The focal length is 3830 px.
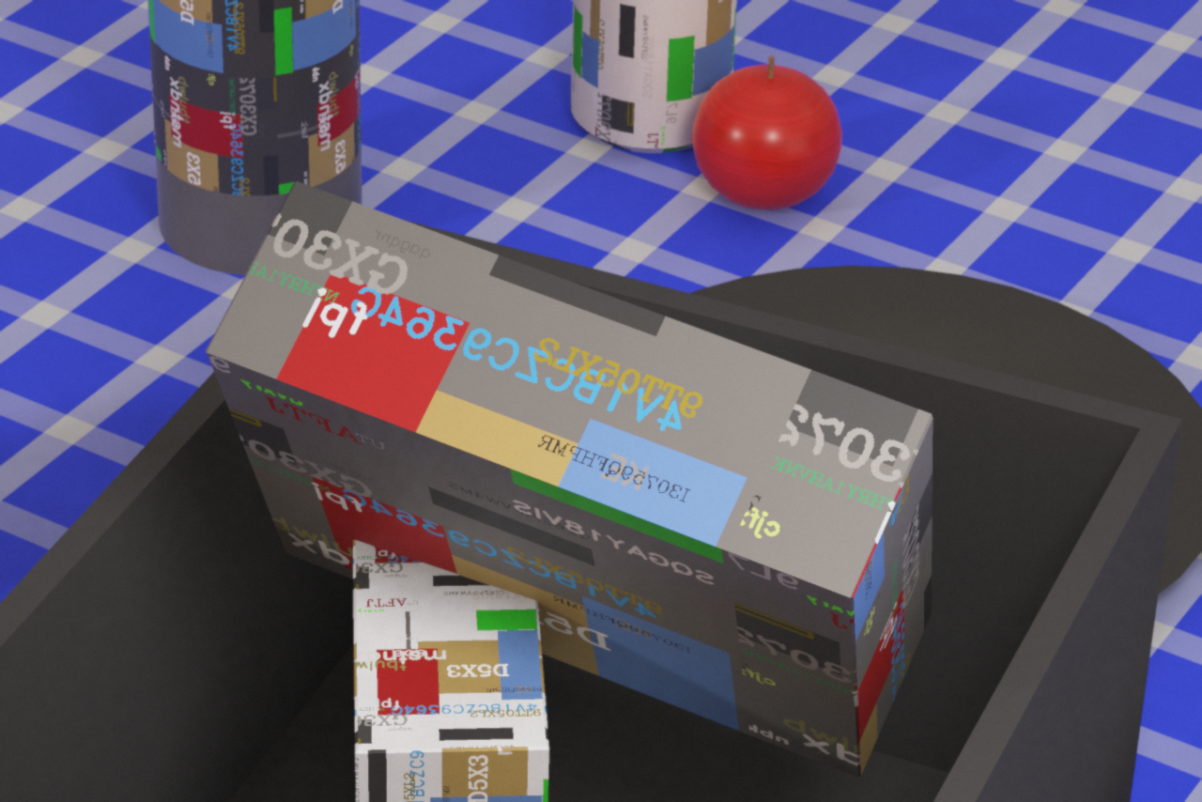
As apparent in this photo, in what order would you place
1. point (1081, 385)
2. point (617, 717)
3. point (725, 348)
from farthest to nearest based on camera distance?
point (1081, 385) > point (617, 717) > point (725, 348)

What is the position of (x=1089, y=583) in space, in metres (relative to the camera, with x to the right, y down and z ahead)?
(0.151, 0.057, 1.188)

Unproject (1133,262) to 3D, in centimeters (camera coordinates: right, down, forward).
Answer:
(23.0, -6.0, 165.4)

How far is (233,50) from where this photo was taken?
1.566 meters

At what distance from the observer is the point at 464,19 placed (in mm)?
1814

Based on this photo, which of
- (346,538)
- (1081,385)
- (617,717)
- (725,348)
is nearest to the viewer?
(725,348)

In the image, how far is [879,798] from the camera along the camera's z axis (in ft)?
4.452

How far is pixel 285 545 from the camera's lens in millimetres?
1257

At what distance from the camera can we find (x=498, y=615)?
46.88 inches

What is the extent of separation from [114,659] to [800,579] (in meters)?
0.260

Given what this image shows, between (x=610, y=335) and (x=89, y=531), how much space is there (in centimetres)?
19.2

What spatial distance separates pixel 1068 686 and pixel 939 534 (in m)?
0.133

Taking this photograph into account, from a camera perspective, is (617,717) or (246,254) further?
(246,254)

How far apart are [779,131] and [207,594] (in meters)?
0.452

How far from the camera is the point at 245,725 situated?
134.4 cm

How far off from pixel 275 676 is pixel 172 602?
0.107 metres

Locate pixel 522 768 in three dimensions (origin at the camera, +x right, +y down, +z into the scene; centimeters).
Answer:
(-2.3, 11.0, 114.3)

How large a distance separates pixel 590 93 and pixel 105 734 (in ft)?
1.820

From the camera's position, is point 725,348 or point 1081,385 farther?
point 1081,385

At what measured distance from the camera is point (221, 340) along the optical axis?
1124mm

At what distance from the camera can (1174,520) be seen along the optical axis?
1.479m

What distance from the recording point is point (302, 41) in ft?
5.154

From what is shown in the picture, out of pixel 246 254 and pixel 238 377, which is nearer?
pixel 238 377
